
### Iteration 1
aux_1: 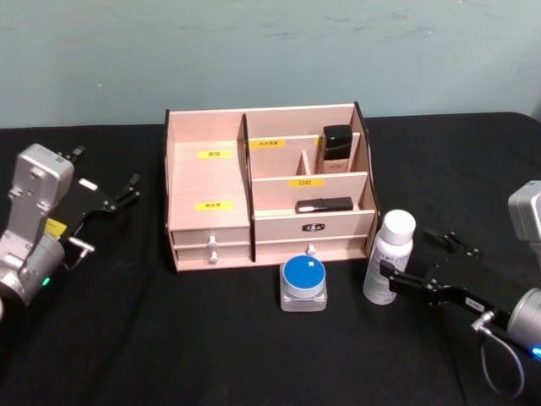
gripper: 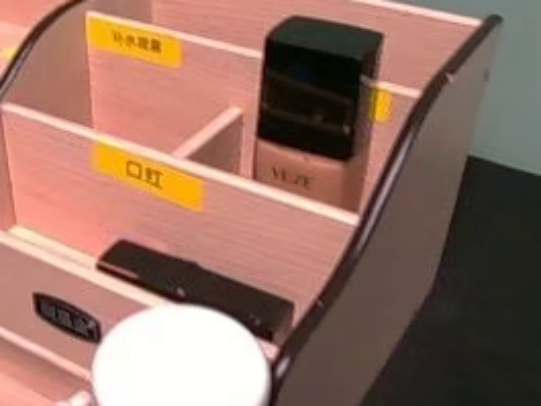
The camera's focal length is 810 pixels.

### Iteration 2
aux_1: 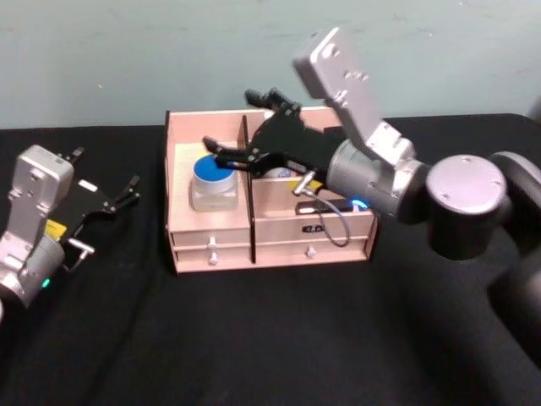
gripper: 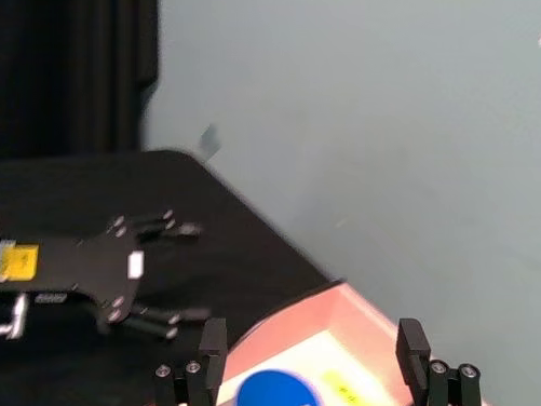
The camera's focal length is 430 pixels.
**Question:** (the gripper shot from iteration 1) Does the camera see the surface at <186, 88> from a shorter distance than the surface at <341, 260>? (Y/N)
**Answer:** N

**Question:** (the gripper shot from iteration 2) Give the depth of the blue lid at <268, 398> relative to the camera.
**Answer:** 0.235 meters from the camera.

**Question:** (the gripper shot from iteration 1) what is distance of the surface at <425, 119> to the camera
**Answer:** 0.274 meters or so.

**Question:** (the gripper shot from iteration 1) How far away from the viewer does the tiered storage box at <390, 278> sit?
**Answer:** That's 0.311 meters.

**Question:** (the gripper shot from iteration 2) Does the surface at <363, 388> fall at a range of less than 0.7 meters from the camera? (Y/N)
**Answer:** Y

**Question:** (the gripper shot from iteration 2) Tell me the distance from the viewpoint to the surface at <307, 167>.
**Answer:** Maybe 0.602 meters.

